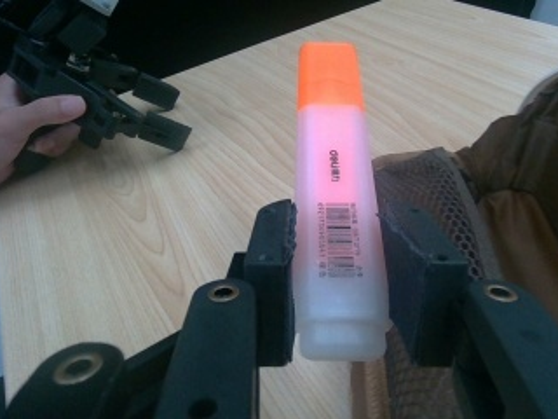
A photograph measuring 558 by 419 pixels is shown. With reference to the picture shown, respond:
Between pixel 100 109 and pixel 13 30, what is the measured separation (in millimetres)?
90

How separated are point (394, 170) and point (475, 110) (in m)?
0.170

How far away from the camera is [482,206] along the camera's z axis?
0.758ft

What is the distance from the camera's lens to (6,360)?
0.221m

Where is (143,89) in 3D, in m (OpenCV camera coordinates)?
(-0.132, -0.118, 0.382)

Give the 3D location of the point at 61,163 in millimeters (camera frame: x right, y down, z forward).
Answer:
(-198, -42, 361)

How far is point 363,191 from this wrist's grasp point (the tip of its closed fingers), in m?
0.015

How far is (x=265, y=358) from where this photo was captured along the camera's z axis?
8.0cm

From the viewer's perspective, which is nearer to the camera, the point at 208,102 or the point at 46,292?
the point at 46,292

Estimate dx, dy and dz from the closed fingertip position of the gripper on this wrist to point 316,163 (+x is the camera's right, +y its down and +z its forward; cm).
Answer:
(-0.4, -2.2, 1.4)

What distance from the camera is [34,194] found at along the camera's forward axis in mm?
331

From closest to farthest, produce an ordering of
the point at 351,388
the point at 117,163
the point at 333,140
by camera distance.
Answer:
the point at 333,140 → the point at 351,388 → the point at 117,163

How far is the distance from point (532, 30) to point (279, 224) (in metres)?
0.493

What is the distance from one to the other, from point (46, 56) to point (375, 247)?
299 mm

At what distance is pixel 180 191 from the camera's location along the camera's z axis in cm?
30.5

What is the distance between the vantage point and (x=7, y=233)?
30.1 cm

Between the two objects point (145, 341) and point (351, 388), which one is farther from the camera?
point (145, 341)

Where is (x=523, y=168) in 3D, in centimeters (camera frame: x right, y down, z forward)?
(14.6, -2.4, 21.4)

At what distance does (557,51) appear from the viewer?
1.242 feet

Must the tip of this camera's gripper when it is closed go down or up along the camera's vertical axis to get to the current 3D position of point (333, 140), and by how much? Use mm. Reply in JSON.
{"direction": "up", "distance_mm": 31}

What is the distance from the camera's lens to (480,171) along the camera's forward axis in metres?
0.227

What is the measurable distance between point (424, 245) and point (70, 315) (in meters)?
0.230

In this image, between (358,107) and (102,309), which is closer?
(358,107)

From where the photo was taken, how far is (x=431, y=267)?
0.071m

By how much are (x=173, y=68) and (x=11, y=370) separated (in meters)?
0.396

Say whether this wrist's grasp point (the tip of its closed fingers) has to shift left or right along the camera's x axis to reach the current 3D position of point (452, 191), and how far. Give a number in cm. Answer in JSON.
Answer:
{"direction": "right", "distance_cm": 6.8}

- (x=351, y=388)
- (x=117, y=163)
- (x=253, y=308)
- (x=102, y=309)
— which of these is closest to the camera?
(x=253, y=308)
